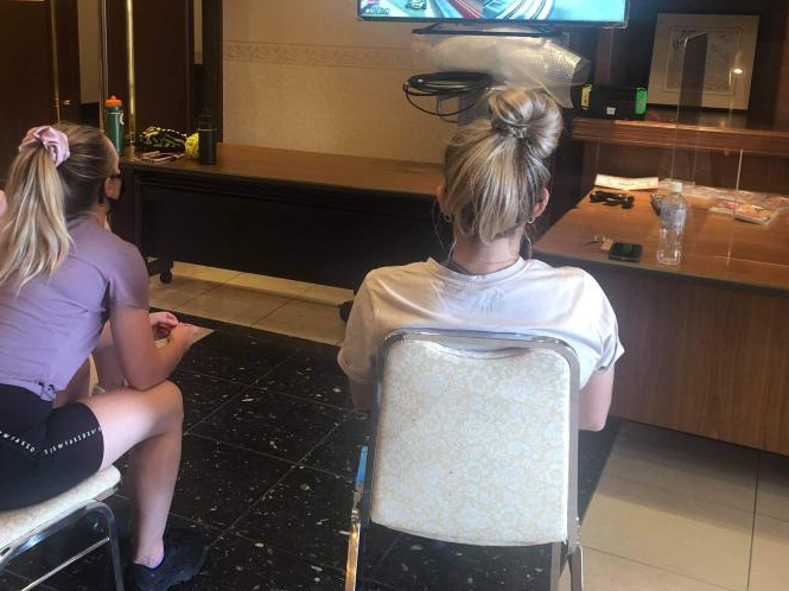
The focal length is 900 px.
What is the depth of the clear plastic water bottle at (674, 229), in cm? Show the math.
Opposite edges: (674, 181), (671, 266)
True span across the view ≈ 21.3 cm
Span in the image = √((674 − 671)² + (266 − 181)²) = 85 px
Distance = focal length × true span / span in the image = 900 × 21.3 / 85 = 225.5 cm
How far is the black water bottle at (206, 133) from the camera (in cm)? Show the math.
Opposite edges: (207, 108), (207, 165)
True span across the view ≈ 20.8 cm
Span in the image = 165 − 108 = 57 px
Distance = focal length × true span / span in the image = 900 × 20.8 / 57 = 328.4 cm
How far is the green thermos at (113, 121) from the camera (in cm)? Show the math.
Opposite edges: (116, 96), (116, 150)
True span across the view ≈ 20.3 cm
Span in the image = 150 − 96 = 54 px
Distance = focal length × true span / span in the image = 900 × 20.3 / 54 = 338.3 cm
